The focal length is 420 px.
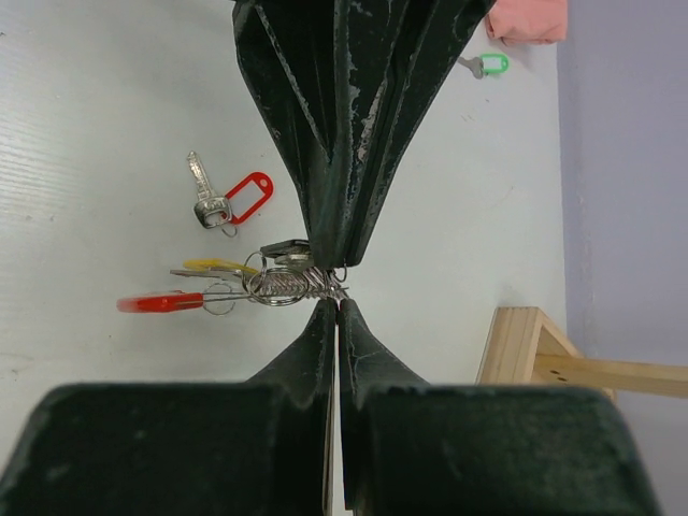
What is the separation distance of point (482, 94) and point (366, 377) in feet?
1.721

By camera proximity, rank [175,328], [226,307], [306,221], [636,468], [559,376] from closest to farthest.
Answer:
[636,468] < [306,221] < [175,328] < [226,307] < [559,376]

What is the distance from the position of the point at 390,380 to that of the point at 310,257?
0.075 m

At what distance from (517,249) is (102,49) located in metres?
0.481

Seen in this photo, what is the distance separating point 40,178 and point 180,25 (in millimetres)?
140

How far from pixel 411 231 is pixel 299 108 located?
0.291 m

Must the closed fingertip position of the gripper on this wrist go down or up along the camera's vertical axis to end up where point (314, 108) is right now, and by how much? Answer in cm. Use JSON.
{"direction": "up", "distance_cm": 5.9}

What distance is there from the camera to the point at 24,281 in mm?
217

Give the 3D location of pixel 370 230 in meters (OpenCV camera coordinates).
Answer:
(0.008, -0.009, 0.130)

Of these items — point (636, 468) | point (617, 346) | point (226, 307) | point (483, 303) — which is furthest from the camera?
point (617, 346)

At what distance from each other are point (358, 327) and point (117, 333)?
0.187 meters

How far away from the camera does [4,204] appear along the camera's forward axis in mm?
215

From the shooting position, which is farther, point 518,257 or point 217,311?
point 518,257

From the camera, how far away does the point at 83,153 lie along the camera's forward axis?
0.787 ft

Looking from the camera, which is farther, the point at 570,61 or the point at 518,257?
the point at 570,61

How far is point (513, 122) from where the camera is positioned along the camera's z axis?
0.564 meters

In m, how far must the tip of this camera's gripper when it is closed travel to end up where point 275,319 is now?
0.168

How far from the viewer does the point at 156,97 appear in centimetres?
26.9

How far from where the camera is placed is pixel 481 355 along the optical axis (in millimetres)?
465

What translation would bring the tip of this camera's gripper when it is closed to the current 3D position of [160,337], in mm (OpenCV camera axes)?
(-111, 31, 107)

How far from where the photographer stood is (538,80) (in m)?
0.624

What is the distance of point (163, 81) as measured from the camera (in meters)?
0.273

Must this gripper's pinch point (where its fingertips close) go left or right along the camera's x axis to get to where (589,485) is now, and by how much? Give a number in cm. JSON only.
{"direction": "right", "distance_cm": 1.9}

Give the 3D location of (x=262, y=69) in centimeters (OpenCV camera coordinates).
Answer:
(-2.6, -6.0, 13.3)

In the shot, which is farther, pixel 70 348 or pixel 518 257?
pixel 518 257

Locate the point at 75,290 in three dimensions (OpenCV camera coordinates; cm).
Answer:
(-14.9, 1.7, 23.1)

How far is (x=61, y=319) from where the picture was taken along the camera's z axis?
226 millimetres
